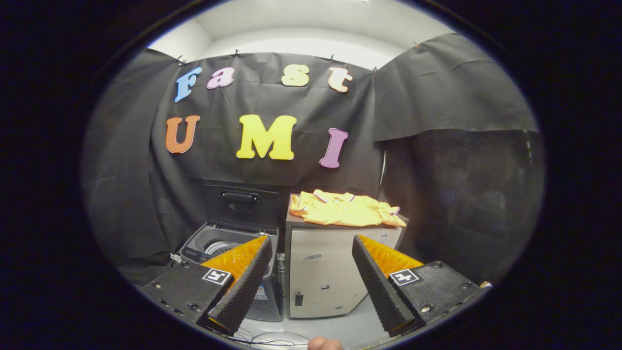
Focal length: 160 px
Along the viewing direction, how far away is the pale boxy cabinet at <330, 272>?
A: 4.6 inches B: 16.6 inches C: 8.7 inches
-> B
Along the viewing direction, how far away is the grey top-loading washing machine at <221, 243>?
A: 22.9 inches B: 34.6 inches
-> A
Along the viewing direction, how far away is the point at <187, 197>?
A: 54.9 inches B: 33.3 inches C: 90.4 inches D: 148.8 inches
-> B
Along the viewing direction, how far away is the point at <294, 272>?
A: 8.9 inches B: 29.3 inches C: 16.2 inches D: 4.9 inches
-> C
